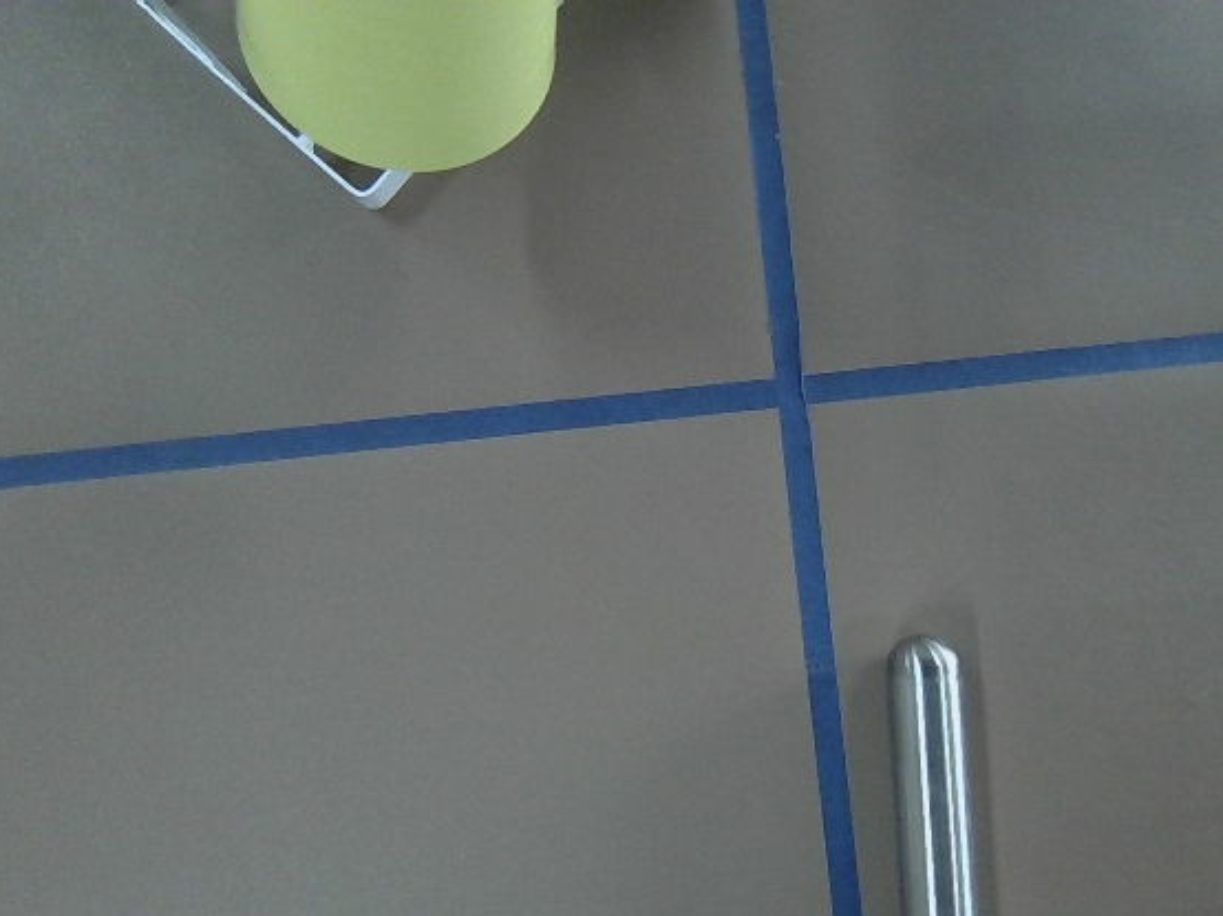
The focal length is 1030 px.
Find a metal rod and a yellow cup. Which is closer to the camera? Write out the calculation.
Metal rod: pixel (928, 727), depth ≈ 32.9 cm
Yellow cup: pixel (418, 87), depth ≈ 22.5 cm
Depths: 22.5 < 32.9
Closer: yellow cup
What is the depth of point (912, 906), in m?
0.33
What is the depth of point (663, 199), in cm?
33.2
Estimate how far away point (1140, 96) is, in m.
0.34
